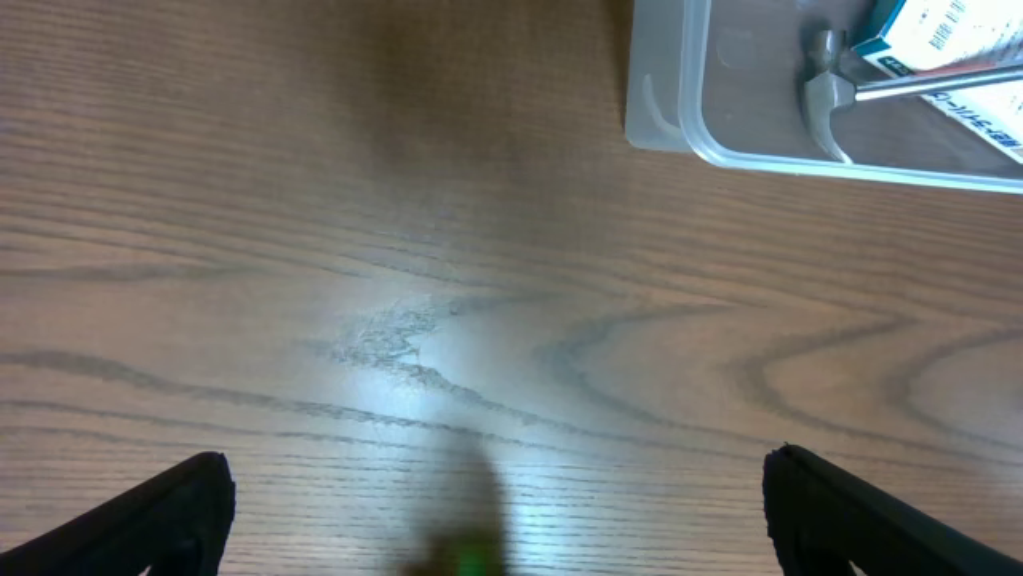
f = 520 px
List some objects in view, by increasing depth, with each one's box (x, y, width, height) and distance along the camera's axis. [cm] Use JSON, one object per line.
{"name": "clear plastic bin", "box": [627, 0, 396, 192], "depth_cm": 25.9}
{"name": "silver metal hammer", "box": [802, 30, 221, 133], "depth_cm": 26.6}

